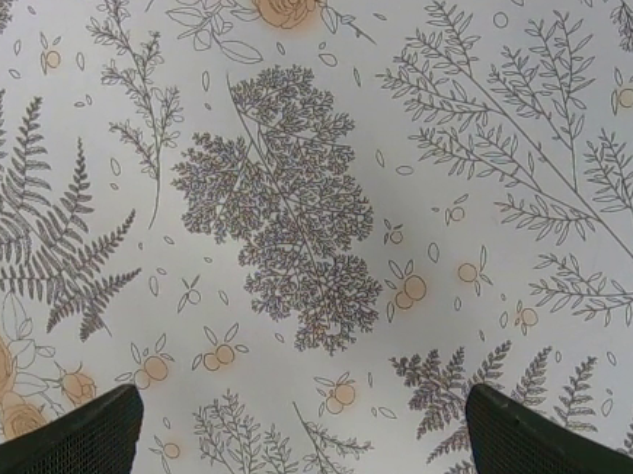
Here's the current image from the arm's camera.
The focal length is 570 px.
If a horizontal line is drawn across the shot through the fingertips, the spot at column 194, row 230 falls above it.
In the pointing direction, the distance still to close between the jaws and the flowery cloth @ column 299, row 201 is 0.131 m.
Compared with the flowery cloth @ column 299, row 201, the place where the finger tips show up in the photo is lower.
